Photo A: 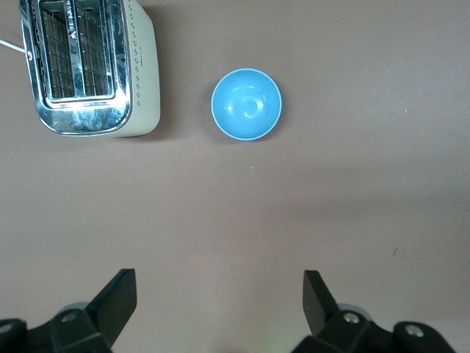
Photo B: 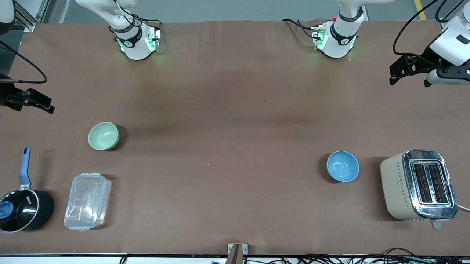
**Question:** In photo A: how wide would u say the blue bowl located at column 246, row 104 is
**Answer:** roughly 0.14 m

